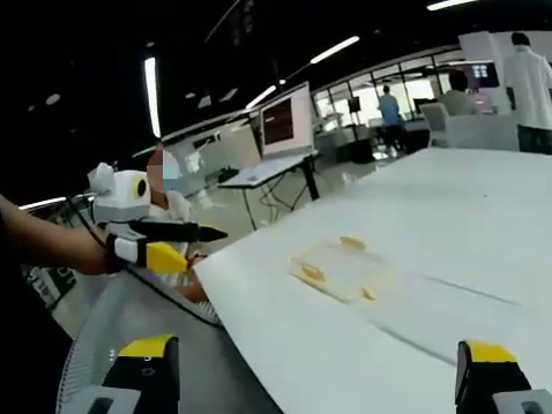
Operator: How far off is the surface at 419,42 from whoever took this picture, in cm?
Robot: 398.9 cm
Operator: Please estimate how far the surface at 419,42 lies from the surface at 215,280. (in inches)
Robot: 247.3 in
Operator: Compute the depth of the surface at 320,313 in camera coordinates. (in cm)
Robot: 30.7 cm
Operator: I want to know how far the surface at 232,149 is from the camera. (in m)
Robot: 5.572 m
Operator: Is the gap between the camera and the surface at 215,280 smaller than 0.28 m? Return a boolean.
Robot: false
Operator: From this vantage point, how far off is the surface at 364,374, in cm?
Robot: 19.2 cm
